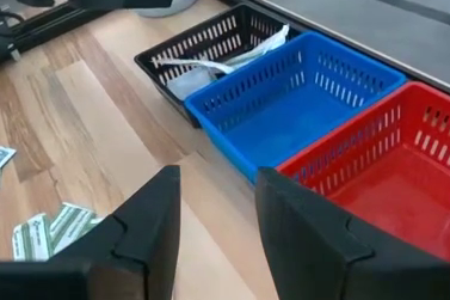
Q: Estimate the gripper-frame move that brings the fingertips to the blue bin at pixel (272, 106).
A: It's 3.2 inches right, 3.0 inches down and 10.9 inches forward.
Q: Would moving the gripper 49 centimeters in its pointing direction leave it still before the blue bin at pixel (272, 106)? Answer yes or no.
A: No.
